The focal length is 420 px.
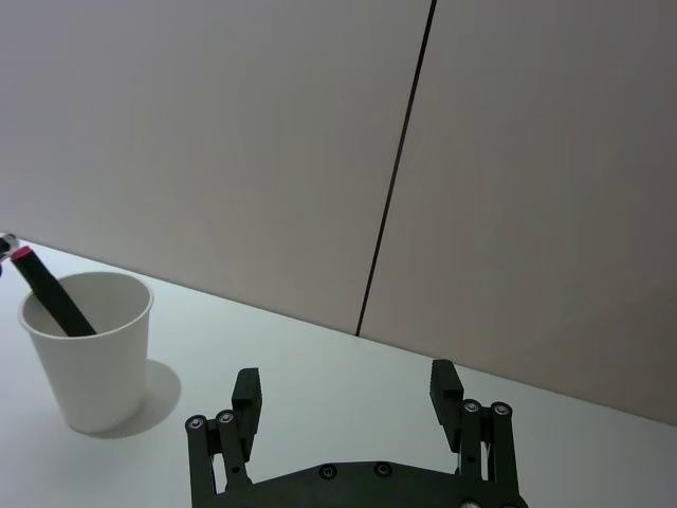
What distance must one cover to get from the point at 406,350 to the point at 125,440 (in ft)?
1.02

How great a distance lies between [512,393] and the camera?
0.48 metres

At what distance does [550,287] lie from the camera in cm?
42.8

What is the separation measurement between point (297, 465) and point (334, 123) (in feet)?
1.04

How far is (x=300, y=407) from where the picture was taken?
408 millimetres

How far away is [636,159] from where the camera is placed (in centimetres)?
35.9

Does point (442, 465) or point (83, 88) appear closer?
point (442, 465)

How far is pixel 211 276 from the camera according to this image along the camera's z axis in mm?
528

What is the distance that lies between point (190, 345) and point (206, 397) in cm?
7.6

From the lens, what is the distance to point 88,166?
19.56 inches

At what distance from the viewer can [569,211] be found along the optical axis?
0.39 m

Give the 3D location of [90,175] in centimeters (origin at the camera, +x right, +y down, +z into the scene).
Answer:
(-29.8, -9.6, 50.2)

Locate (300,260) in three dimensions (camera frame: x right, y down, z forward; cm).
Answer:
(-4.1, 0.7, 48.7)

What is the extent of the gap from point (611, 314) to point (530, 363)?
101mm

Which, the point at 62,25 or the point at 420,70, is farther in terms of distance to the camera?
the point at 62,25

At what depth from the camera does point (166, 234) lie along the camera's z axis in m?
0.52

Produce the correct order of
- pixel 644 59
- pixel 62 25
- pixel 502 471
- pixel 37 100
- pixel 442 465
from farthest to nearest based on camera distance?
pixel 37 100 → pixel 62 25 → pixel 442 465 → pixel 644 59 → pixel 502 471

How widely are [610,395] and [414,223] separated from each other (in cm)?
30.2

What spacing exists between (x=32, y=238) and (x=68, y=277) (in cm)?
30.6

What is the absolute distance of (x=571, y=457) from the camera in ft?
1.36

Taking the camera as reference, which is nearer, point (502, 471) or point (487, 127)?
point (502, 471)

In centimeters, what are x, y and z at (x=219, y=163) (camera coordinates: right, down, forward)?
(-12.8, -10.0, 45.6)

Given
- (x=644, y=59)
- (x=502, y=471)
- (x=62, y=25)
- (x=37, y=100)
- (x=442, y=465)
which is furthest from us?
(x=37, y=100)
